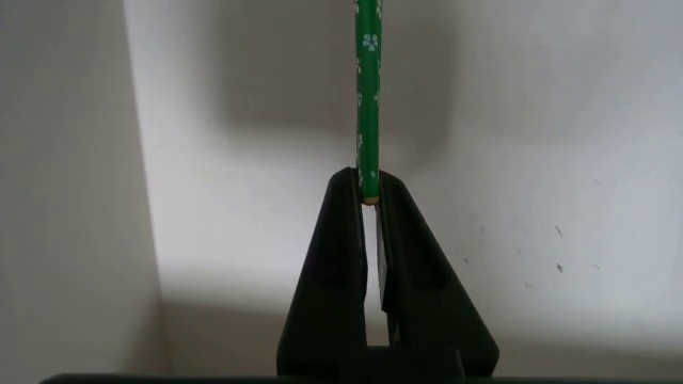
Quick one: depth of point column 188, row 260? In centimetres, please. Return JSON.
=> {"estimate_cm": 17.8}
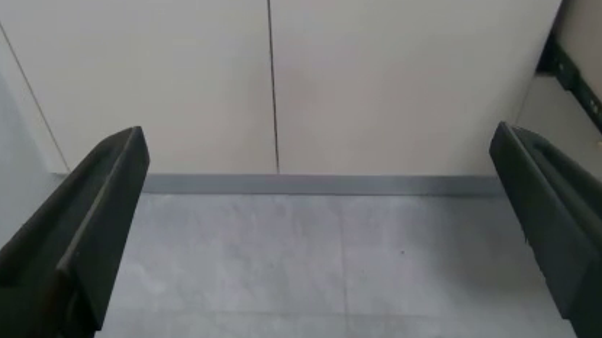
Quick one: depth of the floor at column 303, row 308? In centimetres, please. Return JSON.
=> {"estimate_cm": 82.8}
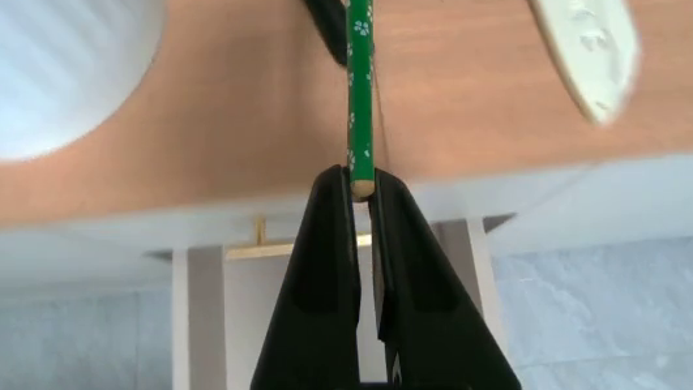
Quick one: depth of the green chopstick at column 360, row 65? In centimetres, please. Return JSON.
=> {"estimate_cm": 12.7}
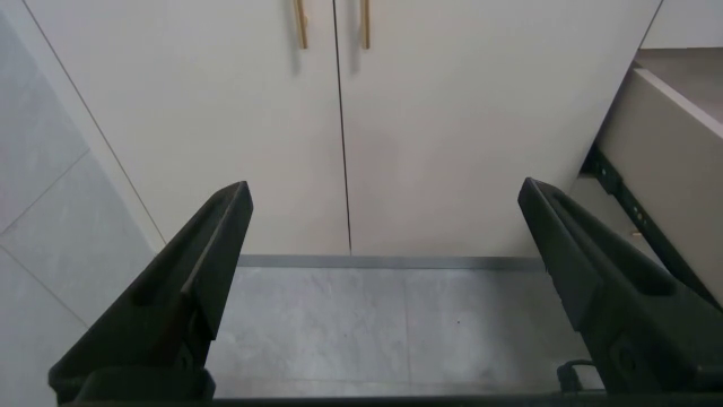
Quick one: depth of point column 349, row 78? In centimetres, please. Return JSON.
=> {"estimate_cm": 53.8}
